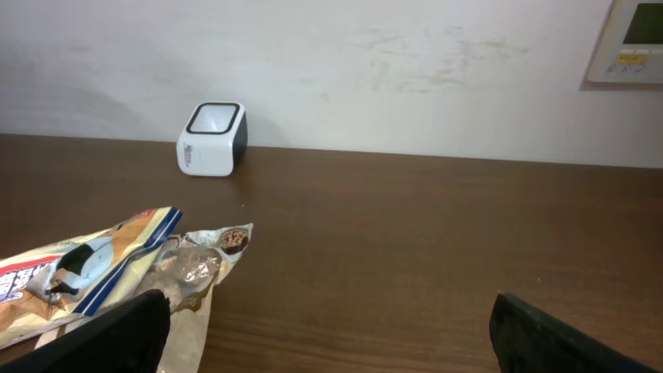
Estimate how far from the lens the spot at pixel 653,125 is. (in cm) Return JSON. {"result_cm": 54.7}
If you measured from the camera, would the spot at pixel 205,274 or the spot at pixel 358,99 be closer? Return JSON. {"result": "spot at pixel 205,274"}
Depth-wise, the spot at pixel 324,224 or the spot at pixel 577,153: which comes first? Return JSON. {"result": "spot at pixel 324,224"}
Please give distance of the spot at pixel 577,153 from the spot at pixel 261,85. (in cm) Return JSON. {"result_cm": 57.1}
